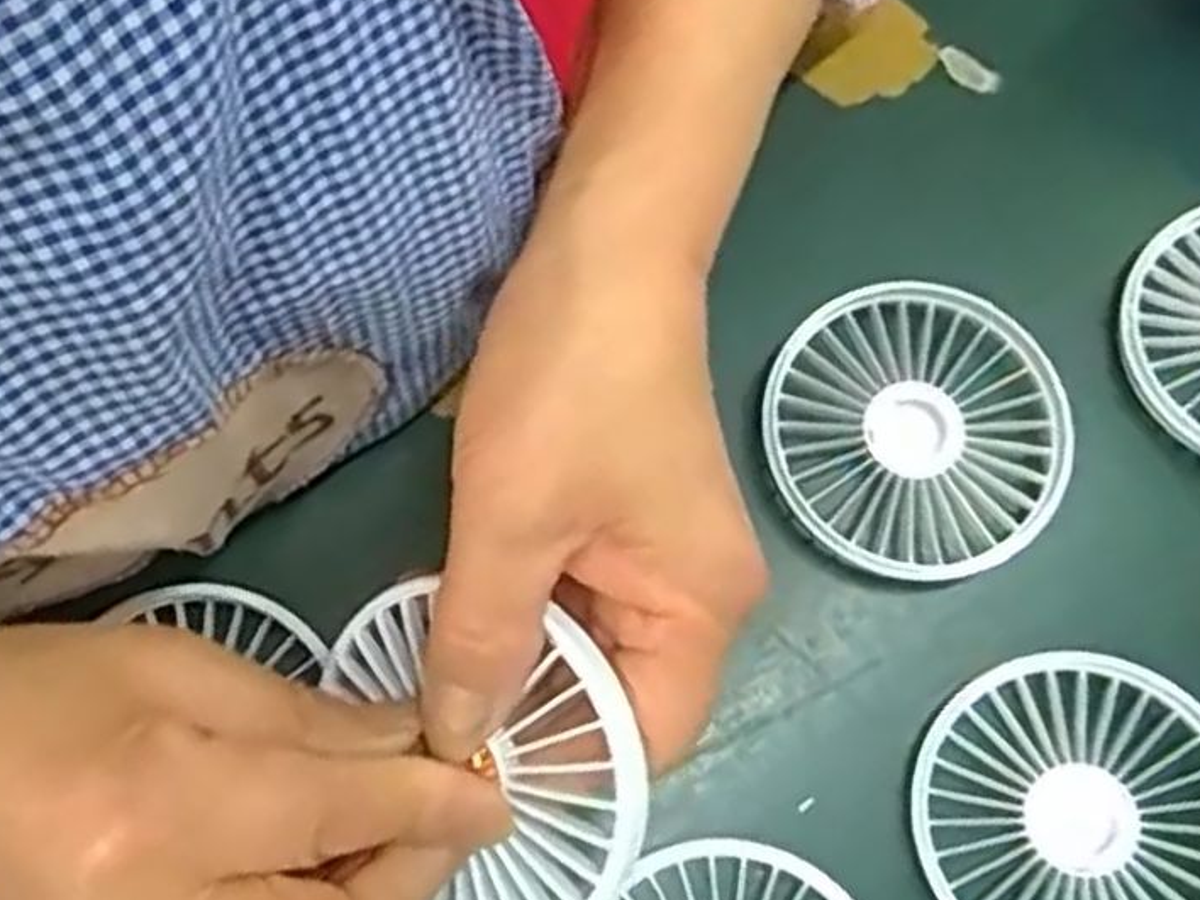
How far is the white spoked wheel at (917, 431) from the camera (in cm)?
36.9
